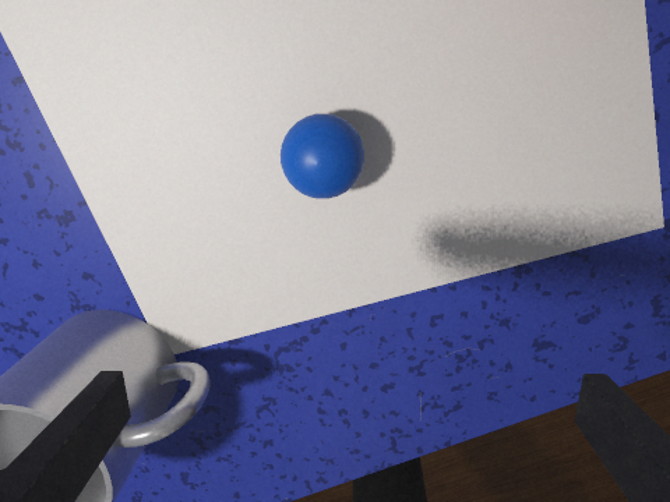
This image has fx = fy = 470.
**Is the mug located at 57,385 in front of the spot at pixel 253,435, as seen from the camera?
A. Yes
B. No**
A.

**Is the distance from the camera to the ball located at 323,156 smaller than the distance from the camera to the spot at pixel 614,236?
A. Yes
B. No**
A.

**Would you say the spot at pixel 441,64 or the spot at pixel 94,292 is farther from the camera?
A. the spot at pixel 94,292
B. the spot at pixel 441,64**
A.

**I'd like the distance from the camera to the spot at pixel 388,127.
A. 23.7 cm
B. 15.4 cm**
A.

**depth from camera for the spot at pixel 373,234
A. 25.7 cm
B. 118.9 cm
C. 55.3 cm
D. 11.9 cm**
A.

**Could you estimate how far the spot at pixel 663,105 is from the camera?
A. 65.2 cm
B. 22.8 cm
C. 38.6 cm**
B.

